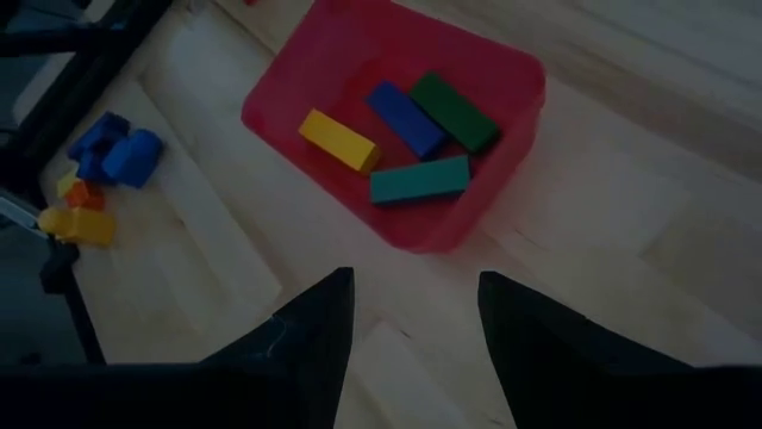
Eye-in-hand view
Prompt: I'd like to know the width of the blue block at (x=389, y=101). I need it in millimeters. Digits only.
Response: 24

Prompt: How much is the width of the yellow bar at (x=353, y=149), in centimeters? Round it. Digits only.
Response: 2

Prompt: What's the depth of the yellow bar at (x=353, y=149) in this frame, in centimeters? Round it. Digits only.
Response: 30

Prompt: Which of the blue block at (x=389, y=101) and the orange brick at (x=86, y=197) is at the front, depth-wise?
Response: blue block

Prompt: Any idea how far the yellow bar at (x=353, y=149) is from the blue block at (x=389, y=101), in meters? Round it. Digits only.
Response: 0.05

